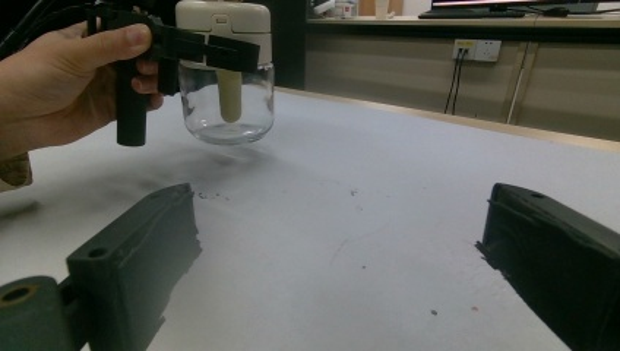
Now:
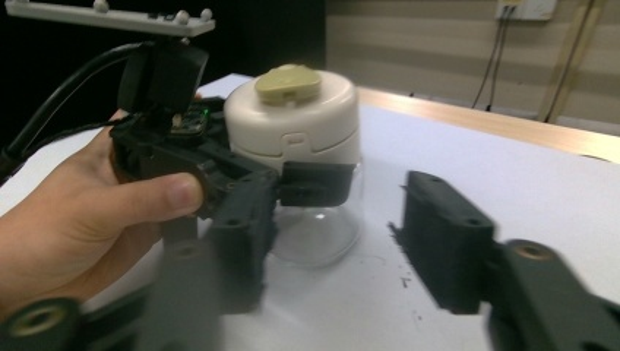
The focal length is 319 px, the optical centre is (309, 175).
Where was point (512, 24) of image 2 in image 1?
[466, 63]
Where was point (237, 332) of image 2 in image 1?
[223, 219]
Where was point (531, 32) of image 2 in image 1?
[482, 71]
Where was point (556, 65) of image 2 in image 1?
[504, 99]
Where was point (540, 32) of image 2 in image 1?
[489, 71]
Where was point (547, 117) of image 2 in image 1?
hidden
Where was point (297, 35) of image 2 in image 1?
[279, 63]
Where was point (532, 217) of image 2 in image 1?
[452, 160]
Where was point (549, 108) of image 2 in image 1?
hidden
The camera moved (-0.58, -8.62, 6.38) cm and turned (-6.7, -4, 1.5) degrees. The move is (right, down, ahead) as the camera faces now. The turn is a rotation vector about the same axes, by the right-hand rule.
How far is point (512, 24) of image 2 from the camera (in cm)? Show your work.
Same point in image 1: (466, 63)
Lens distortion: small
With the camera's turn undone = (466, 63) rotated by (6.7, 4, -1.5) degrees = (500, 9)
Disparity in y = 9 - 24 = -15 px
Pixels from centre = 9 - 175 = -166 px
Depth = (focal length * move down - pixels from centre * move ahead) / disparity = (319 * (-8.62) - (-166) * 6.38) / (-15) = (-2749.78 - (-1059.08)) / (-15) = -1690.7 / (-15) = 112.7 cm
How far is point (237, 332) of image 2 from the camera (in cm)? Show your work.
Same point in image 1: (223, 219)
Lens distortion: small
With the camera's turn undone = (223, 219) rotated by (6.7, 4, -1.5) degrees = (248, 183)
Disparity in y = 183 - 332 = -149 px
Pixels from centre = 183 - 175 = 8 px
Depth = (focal length * move down - pixels from centre * move ahead) / disparity = (319 * (-8.62) - 8 * 6.38) / (-149) = (-2749.78 - 51.04) / (-149) = -2800.82 / (-149) = 18.8 cm
